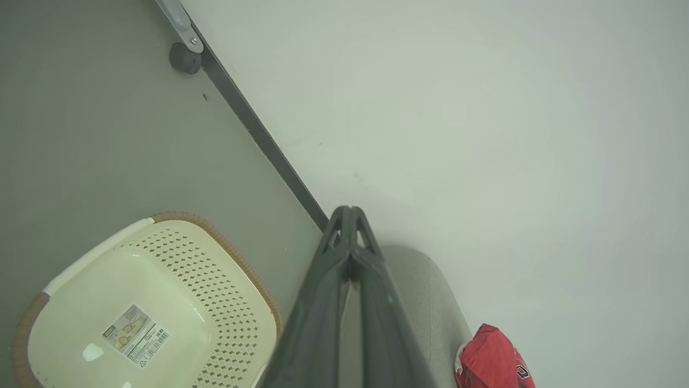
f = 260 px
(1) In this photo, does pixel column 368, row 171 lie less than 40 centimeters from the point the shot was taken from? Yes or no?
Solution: no
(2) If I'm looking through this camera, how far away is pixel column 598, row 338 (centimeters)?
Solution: 89.1 centimeters
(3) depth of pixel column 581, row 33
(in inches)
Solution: 16.7 inches
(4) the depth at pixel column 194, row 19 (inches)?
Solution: 22.1 inches
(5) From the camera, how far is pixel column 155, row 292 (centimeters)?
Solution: 43.5 centimeters
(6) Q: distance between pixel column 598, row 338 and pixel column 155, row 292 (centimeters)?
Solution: 136.1 centimeters
